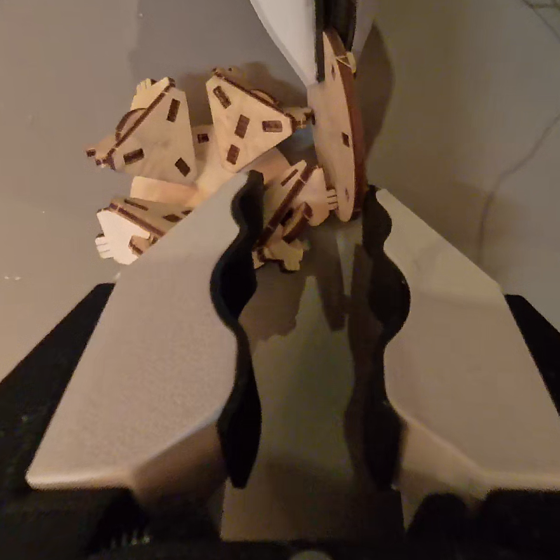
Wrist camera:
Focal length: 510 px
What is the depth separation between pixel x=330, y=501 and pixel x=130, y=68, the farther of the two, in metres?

0.032 m.

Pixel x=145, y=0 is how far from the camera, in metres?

0.188 m.

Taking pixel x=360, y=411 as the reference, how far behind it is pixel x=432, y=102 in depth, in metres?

0.028 m.

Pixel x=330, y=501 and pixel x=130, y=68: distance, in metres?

0.155 m.

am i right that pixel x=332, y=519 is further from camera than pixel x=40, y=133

No.

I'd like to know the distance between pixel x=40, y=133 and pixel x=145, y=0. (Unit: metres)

0.065 m.

